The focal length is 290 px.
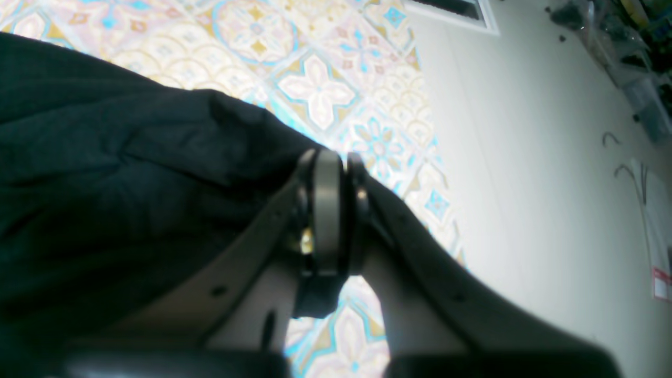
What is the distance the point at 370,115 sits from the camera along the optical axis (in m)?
0.32

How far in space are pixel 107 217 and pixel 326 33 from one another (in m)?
0.28

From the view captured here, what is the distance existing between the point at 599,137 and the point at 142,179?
2.364 ft

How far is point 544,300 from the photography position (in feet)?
1.12

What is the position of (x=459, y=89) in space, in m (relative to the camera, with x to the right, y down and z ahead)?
(0.173, -0.140, 0.402)

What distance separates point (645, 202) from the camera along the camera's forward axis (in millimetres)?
531

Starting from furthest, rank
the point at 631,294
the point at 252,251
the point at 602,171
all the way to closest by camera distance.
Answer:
the point at 602,171, the point at 631,294, the point at 252,251

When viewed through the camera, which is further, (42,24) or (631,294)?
(631,294)

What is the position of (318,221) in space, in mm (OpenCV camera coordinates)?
(-6, 11, 100)

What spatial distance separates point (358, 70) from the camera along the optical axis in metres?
0.34

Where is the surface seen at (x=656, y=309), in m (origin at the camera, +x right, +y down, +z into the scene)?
(0.497, 0.186, 0.436)

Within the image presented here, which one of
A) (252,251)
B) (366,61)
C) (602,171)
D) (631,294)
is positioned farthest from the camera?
(602,171)

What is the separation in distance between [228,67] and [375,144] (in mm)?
164

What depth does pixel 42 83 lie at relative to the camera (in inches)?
8.01

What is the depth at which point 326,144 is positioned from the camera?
11.33 inches

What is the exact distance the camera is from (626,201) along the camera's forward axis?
499 mm

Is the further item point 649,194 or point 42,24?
point 649,194

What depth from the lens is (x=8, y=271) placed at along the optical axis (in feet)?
0.56

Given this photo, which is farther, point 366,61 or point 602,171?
point 602,171

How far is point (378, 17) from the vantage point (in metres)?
0.38

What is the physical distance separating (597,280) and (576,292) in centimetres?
6.2

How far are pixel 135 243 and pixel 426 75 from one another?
1.205ft

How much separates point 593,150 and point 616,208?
0.346 ft
